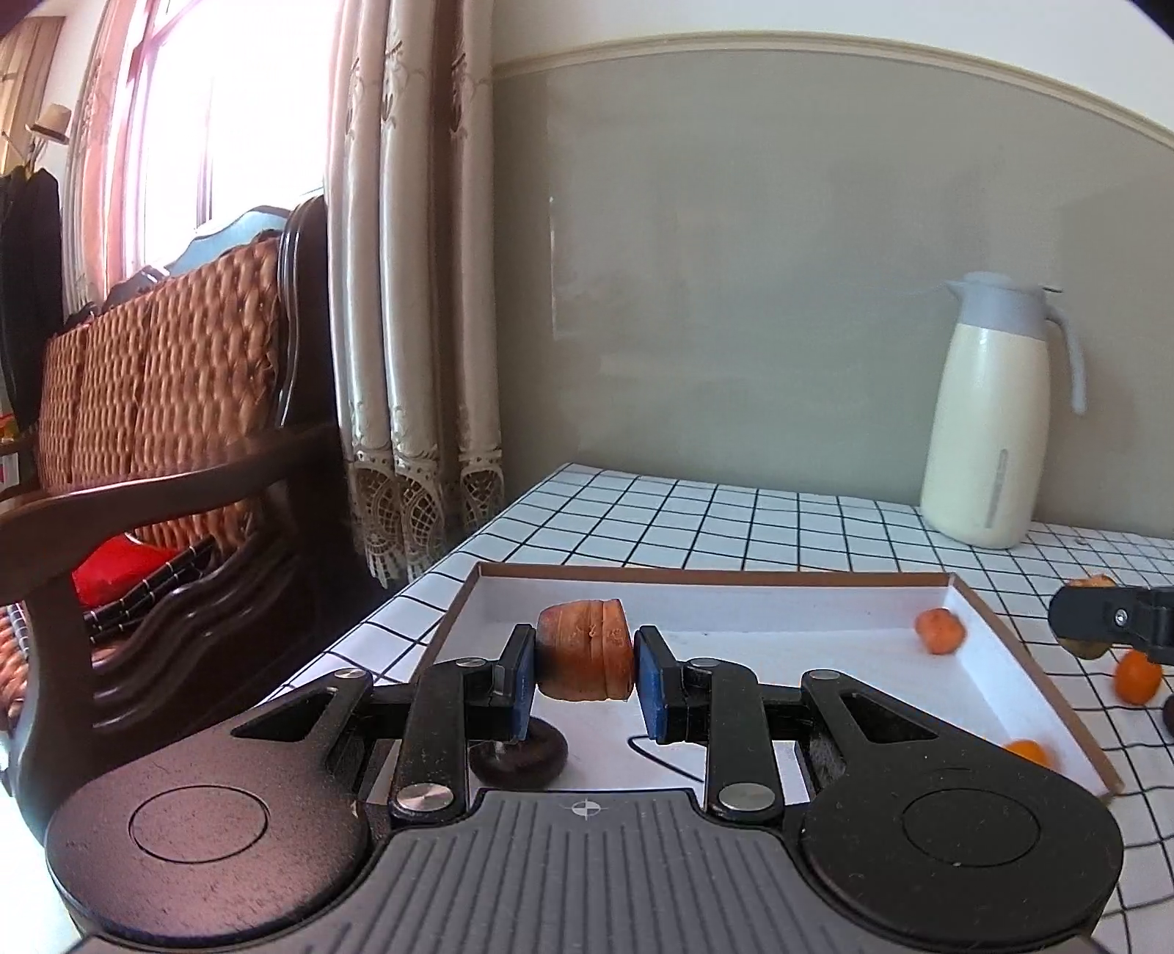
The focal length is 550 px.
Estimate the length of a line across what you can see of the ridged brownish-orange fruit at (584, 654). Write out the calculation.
Physical size: about 2.7 cm
Edge pixels: (583, 600), (586, 701)
Apparent size = sqrt((586 - 583)^2 + (701 - 600)^2) = 101 px
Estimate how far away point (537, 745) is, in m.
0.227
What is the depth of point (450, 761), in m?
0.069
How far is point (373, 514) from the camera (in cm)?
65.8
